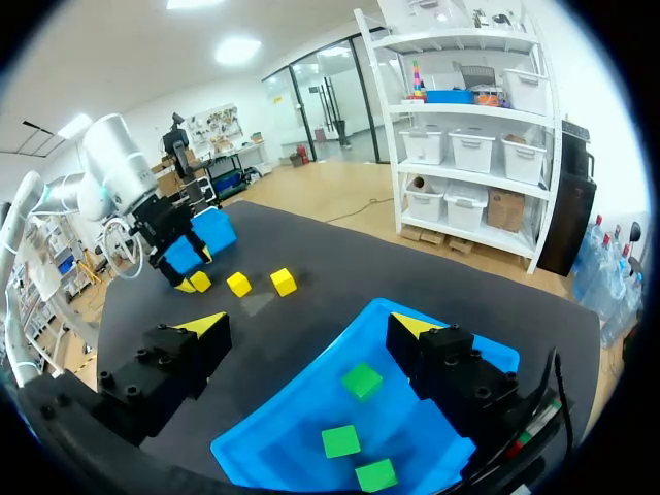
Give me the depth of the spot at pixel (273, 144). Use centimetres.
429.5 centimetres.

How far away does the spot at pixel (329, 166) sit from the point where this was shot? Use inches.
145.9 inches.

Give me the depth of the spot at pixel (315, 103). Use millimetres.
3415 millimetres.

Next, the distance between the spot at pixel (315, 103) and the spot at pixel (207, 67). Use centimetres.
226.0 centimetres.

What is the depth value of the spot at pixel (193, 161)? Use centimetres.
243.0 centimetres.

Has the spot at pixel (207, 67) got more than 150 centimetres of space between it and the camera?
Yep.

